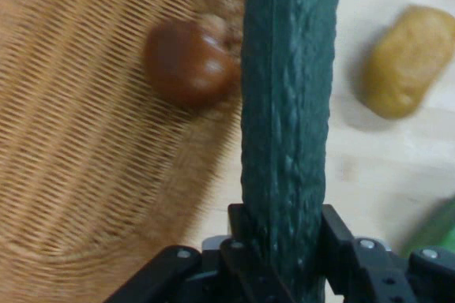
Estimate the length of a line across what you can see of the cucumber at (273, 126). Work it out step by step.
True size ≈ 2.7 cm
Edge pixels: (242, 125), (327, 129)
Apparent size = sqrt((327 - 242)^2 + (129 - 125)^2) = 85 px
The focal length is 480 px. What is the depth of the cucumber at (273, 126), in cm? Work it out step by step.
Depth = focal length * true size / apparent size = 480 * 2.7 / 85 = 15.2 cm
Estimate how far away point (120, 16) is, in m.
0.409
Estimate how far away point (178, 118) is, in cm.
39.6
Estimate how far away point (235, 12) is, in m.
0.389
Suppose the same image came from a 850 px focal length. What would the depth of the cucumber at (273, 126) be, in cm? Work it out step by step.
Depth = focal length * true size / apparent size = 850 * 2.7 / 85 = 27.0 cm
